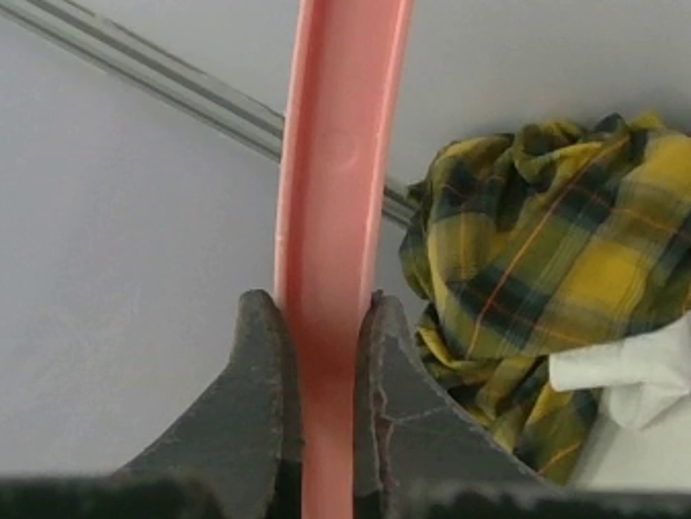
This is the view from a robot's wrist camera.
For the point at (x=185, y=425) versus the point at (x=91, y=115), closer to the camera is the point at (x=185, y=425).
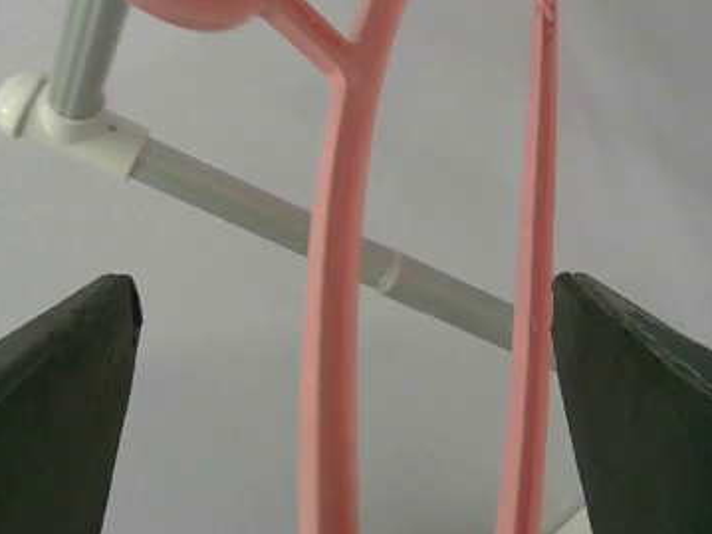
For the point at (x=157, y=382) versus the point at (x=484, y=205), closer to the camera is the point at (x=484, y=205).
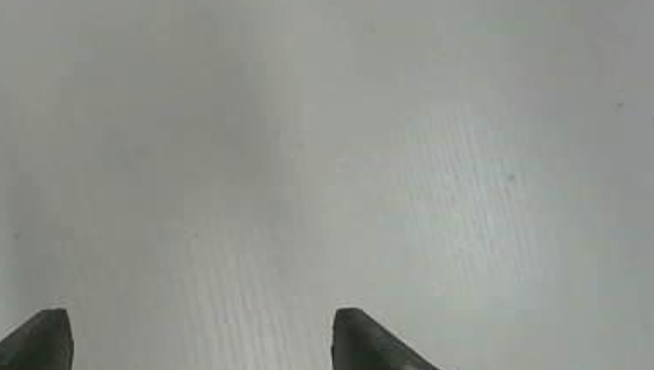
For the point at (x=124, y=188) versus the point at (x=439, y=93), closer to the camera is the point at (x=124, y=188).
